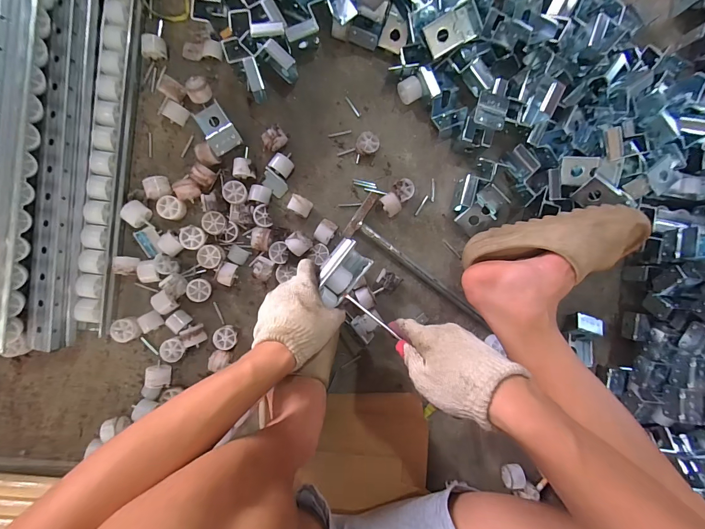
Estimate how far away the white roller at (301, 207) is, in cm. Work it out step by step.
Edges: (289, 200), (310, 211)
Real size ≈ 3.8 cm
Size in the image = √((310 - 289)² + (211 - 200)²) = 24 px
Focal length ≈ 330 px
Distance from the camera = focal length × real size / size in the image = 330 × 3.8 / 24 = 52.2 cm
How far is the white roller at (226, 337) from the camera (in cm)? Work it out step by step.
Edges: (224, 325), (224, 351)
Real size ≈ 4.1 cm
Size in the image = 351 - 325 = 26 px
Distance from the camera = focal length × real size / size in the image = 330 × 4.1 / 26 = 52.0 cm
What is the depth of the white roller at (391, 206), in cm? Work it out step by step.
Edges: (384, 195), (397, 213)
Real size ≈ 3.6 cm
Size in the image = √((397 - 384)² + (213 - 195)²) = 22 px
Distance from the camera = focal length × real size / size in the image = 330 × 3.6 / 22 = 54.0 cm
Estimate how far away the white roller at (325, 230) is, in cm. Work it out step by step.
Edges: (331, 221), (318, 242)
Real size ≈ 3.8 cm
Size in the image = √((331 - 318)² + (242 - 221)²) = 25 px
Distance from the camera = focal length × real size / size in the image = 330 × 3.8 / 25 = 50.2 cm
